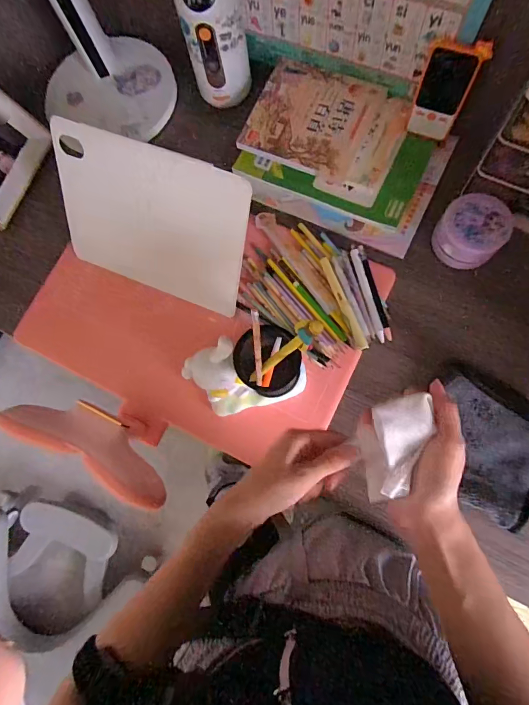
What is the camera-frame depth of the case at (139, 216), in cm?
50.7
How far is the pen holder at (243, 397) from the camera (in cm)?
46.8
